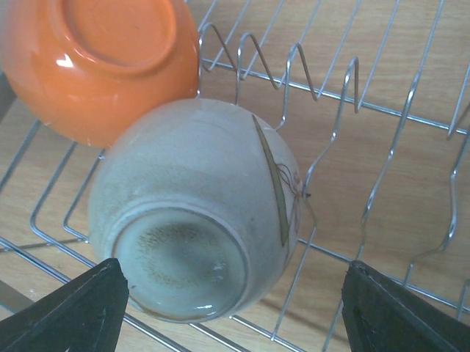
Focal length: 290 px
To line the gripper up with the orange bowl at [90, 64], it needs to move 3 in to the left.
Lining my fingers up with the rack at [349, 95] takes a sideways move of 4 in to the right.
To line the gripper up with the rack in its own frame, it must move 1 in up.
The image puts the rack at a depth of 9 in.
